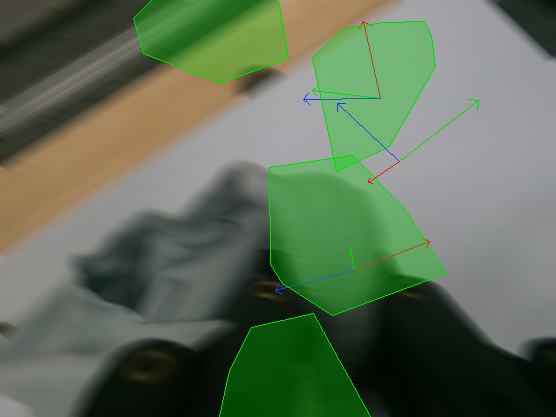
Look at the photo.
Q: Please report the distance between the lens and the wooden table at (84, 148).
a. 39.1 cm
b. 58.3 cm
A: a. 39.1 cm
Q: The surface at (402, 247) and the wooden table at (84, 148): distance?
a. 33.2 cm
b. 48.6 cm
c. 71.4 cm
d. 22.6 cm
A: a. 33.2 cm
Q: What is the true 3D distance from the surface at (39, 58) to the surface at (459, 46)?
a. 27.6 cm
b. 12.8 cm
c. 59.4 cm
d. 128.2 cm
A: d. 128.2 cm
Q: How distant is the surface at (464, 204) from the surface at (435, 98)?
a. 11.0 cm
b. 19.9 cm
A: a. 11.0 cm
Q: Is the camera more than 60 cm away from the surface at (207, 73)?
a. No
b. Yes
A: a. No
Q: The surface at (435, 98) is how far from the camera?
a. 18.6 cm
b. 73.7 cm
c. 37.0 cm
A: c. 37.0 cm
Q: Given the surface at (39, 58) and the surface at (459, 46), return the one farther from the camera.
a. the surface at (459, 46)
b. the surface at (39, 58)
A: b. the surface at (39, 58)
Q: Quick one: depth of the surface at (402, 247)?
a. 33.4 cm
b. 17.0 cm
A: a. 33.4 cm
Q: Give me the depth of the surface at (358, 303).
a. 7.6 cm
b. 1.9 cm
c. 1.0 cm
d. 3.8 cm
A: a. 7.6 cm
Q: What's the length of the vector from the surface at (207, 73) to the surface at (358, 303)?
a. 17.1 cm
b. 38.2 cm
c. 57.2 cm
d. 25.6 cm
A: b. 38.2 cm
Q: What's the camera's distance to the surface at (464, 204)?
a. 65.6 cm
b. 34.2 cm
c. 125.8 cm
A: b. 34.2 cm
